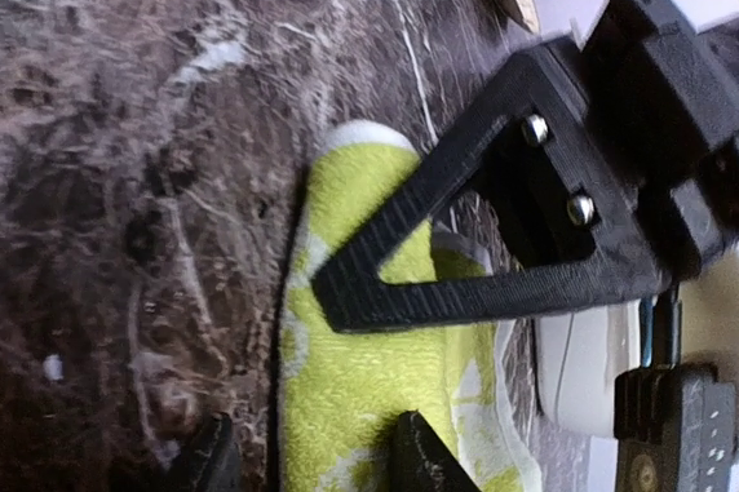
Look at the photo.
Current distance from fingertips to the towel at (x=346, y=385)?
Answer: 0.6 inches.
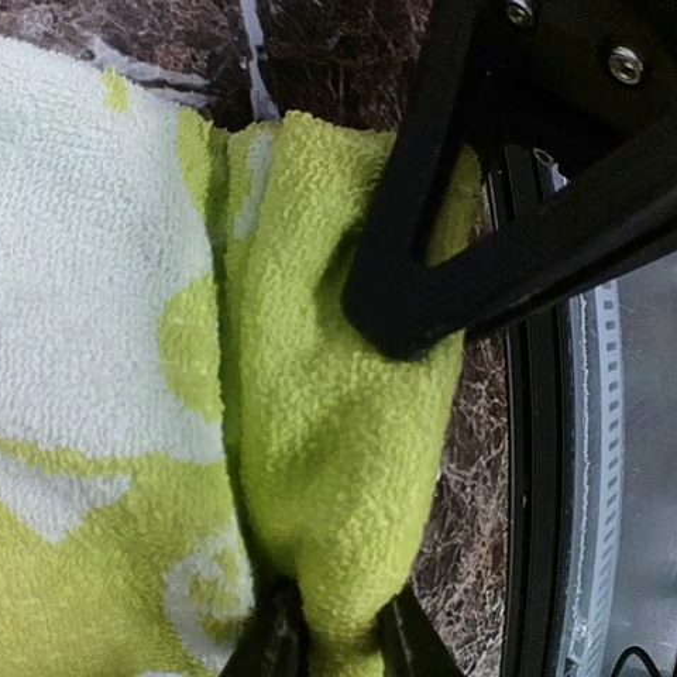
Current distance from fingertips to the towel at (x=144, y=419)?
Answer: 2.2 inches.
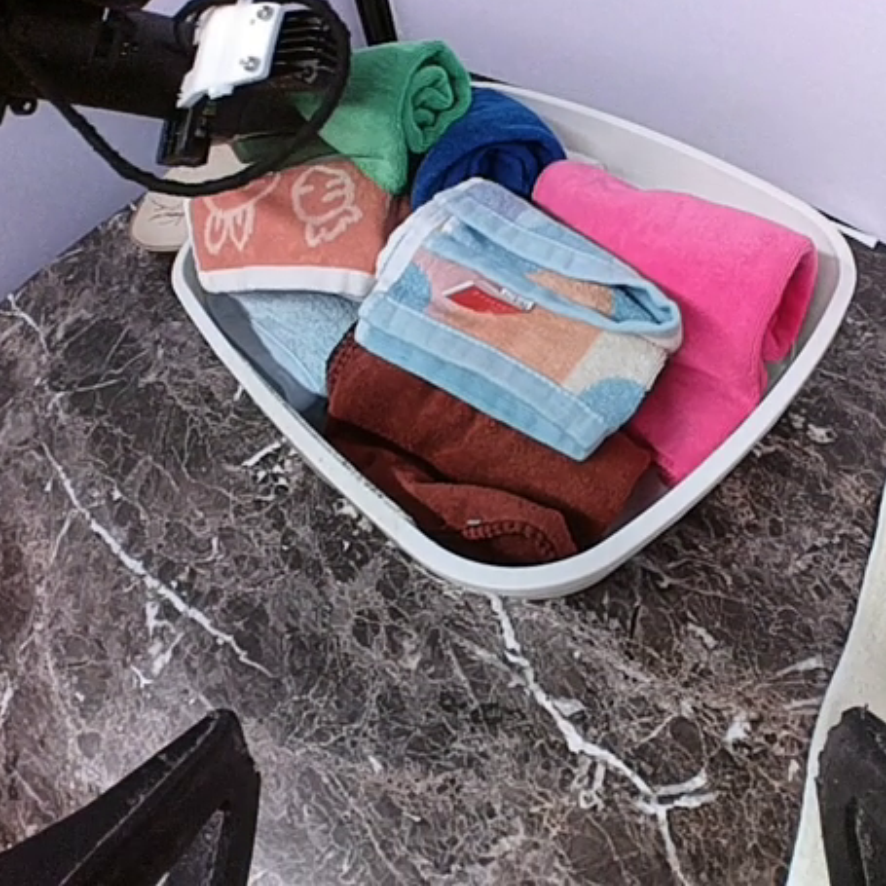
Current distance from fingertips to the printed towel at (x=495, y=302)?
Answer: 8.5 inches.
